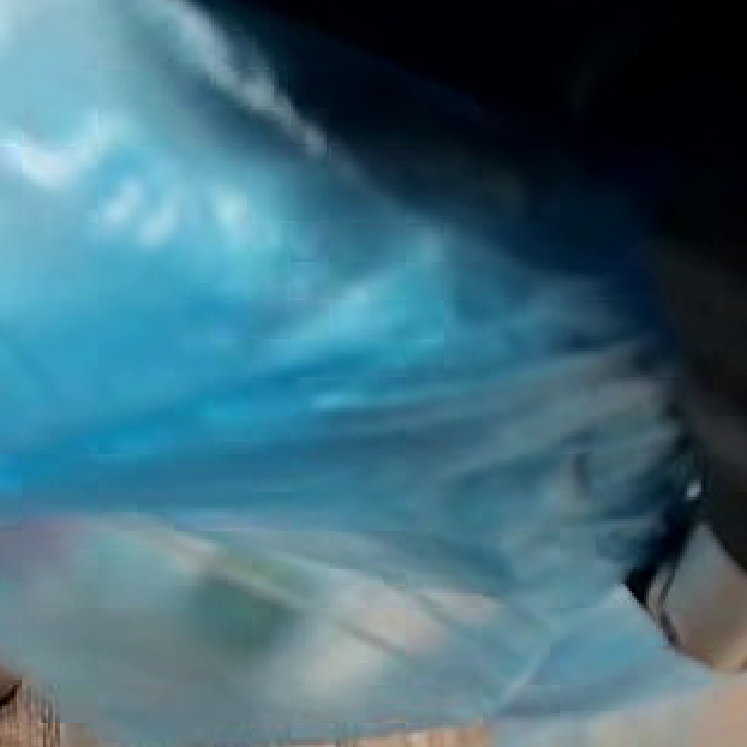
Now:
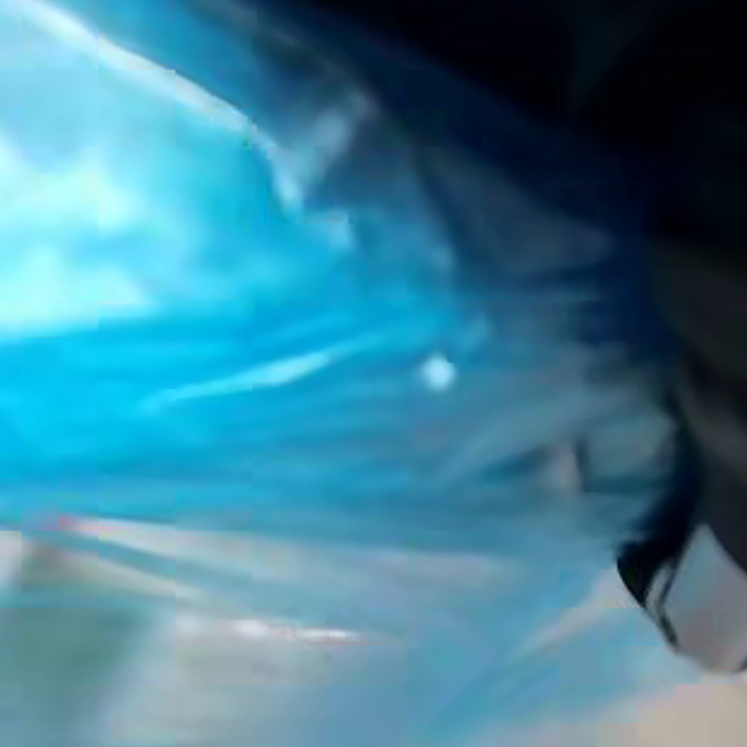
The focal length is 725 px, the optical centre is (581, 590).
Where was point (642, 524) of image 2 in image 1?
moved
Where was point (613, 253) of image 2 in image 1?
moved
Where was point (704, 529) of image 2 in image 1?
on the gripper
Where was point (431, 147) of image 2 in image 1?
moved
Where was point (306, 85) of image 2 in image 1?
moved
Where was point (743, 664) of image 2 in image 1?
on the gripper
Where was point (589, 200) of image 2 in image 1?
moved
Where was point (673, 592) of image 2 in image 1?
on the gripper
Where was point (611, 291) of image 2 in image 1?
moved
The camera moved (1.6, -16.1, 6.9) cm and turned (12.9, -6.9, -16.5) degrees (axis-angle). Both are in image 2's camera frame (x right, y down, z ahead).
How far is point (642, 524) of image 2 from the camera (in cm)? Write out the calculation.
Same point in image 1: it moved, so can't triangulate
Depth ~ 10.3 cm
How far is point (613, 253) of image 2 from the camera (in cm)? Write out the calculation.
Same point in image 1: it moved, so can't triangulate
Depth ~ 8.2 cm
